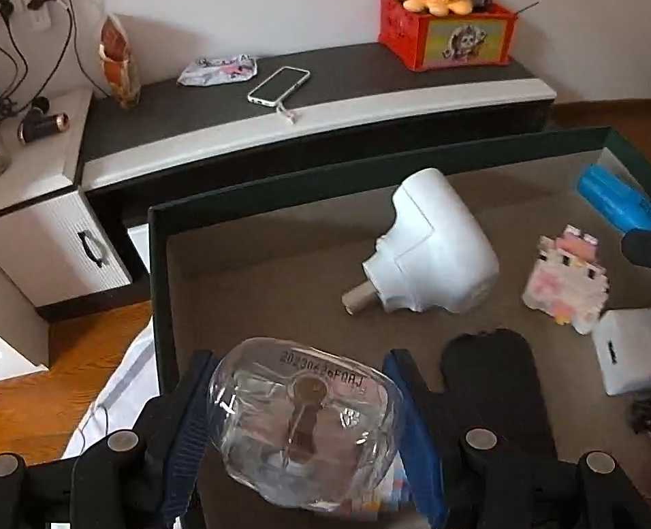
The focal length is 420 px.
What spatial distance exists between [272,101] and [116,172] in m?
0.359

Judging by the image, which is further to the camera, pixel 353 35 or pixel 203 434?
pixel 353 35

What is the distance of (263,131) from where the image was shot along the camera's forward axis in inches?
31.06

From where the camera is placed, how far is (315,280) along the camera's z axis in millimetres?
203

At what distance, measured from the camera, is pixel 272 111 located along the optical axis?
0.828 meters

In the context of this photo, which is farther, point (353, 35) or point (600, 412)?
point (353, 35)

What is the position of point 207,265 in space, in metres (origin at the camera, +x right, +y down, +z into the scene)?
(-0.054, 0.000, 0.189)

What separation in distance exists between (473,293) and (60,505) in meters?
0.165

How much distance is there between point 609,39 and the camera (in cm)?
127.3

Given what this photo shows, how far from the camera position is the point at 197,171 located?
0.781 m

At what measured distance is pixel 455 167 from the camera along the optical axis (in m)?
0.200

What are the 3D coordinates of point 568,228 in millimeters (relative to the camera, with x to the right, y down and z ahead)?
(132, -18, 200)

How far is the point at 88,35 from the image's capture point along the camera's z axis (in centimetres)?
77.2

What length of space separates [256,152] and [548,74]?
1.266m

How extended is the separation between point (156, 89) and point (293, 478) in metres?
1.030

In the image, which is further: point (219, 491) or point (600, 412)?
point (600, 412)

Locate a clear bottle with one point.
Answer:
(308, 427)

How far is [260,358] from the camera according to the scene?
0.116 meters
